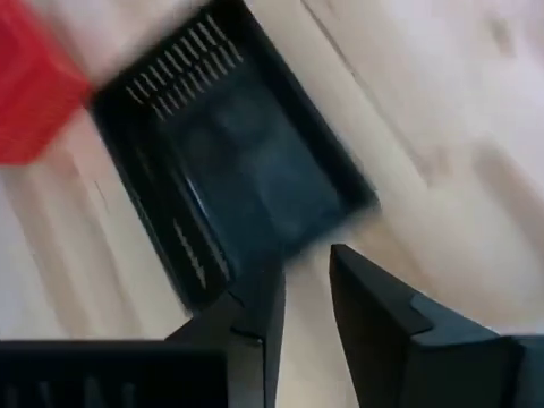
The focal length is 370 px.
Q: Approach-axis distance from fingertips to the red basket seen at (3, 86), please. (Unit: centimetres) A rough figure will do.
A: 15
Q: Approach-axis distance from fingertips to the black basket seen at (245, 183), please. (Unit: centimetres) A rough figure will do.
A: 15
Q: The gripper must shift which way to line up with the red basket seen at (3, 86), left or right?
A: left
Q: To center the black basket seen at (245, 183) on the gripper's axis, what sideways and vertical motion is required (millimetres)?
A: 34 to the left and 21 down
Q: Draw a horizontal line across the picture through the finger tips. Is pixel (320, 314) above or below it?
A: below
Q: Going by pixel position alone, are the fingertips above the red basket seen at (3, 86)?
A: no
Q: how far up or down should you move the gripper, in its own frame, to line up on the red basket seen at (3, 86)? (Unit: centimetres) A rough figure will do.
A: 4 up
